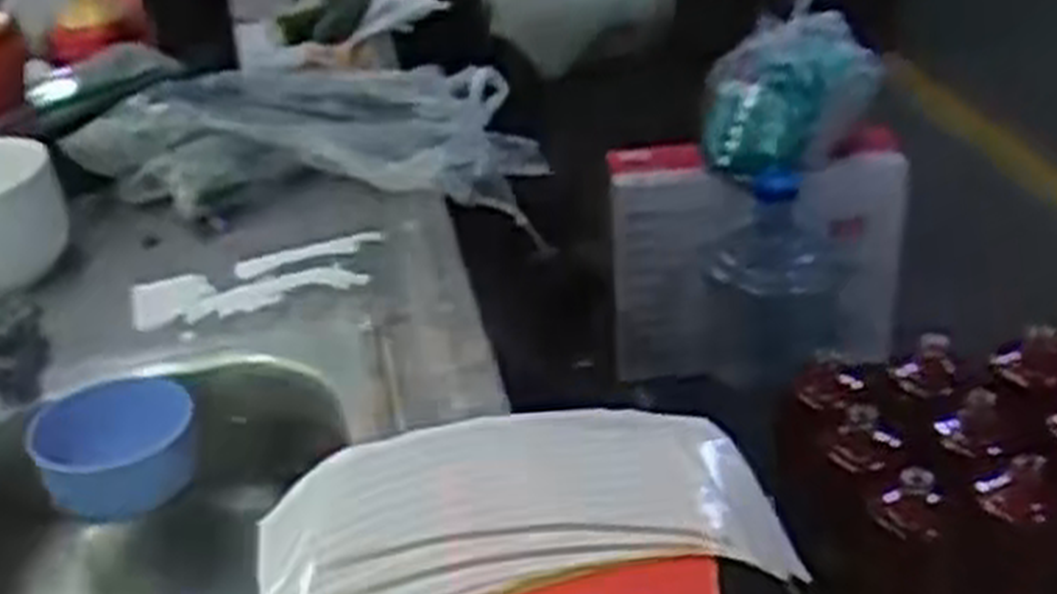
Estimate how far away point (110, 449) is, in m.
0.842
